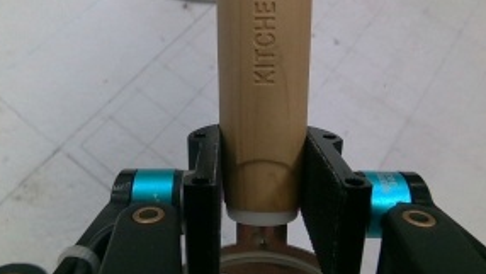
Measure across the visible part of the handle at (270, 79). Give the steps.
Actual size: about 2.2 cm
Edges: (219, 78), (307, 81)
Size in the image = sqrt((307 - 219)^2 + (81 - 78)^2) = 88 px
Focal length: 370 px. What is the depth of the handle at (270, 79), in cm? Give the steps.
Depth = focal length * actual size / size in the image = 370 * 2.2 / 88 = 9.3 cm
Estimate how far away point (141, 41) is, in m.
0.198
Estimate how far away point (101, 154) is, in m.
0.170
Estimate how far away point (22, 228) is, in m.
0.153
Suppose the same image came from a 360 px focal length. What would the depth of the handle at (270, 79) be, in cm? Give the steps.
Depth = focal length * actual size / size in the image = 360 * 2.2 / 88 = 9.0 cm
